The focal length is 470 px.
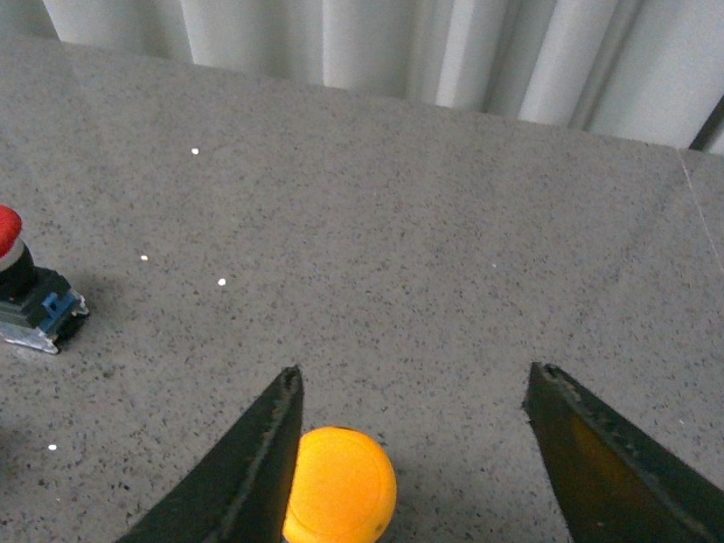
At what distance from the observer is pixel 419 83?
48.3 cm

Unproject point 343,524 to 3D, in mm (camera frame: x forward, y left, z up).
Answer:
(133, 5, -73)

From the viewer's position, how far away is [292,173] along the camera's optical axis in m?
0.371

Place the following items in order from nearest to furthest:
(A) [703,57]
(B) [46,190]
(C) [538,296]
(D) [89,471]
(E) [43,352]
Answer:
(D) [89,471] < (E) [43,352] < (C) [538,296] < (B) [46,190] < (A) [703,57]

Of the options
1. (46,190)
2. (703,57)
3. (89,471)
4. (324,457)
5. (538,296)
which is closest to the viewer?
(324,457)

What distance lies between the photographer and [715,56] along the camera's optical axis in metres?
0.384

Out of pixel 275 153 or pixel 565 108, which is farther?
pixel 565 108

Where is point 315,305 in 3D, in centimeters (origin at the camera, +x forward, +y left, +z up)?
(28.3, 2.8, -2.1)

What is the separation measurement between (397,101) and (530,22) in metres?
0.136

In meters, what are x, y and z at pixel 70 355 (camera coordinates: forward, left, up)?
(0.252, 0.159, -0.046)

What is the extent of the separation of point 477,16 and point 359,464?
39.5cm

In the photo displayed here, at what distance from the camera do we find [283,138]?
403 mm

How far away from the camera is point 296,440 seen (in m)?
0.092

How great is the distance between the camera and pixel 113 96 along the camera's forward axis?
1.437 ft

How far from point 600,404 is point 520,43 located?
1.430 feet

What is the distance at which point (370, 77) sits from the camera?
1.553ft

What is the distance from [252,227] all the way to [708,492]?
0.298 m

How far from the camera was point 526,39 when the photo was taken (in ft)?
1.402

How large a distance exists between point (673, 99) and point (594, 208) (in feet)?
0.513

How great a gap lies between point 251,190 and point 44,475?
0.220 m

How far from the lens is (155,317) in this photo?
0.272 metres

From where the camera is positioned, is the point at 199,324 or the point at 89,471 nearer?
the point at 89,471

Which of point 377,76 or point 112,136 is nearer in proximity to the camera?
point 112,136
